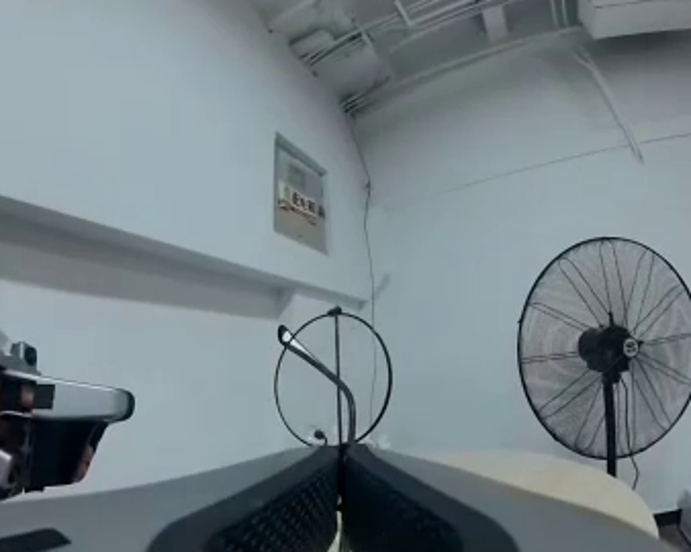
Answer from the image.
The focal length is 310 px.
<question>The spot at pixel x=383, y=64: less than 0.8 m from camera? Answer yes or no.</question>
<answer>no</answer>
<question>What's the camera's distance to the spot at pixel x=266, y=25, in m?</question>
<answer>1.61 m</answer>
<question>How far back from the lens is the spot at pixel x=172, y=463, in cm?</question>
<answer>84 cm</answer>
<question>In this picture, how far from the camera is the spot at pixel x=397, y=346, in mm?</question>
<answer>1896 mm</answer>
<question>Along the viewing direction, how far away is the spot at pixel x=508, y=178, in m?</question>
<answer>1.75 m</answer>
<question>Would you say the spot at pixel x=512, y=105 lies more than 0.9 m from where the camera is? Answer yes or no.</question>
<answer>yes</answer>
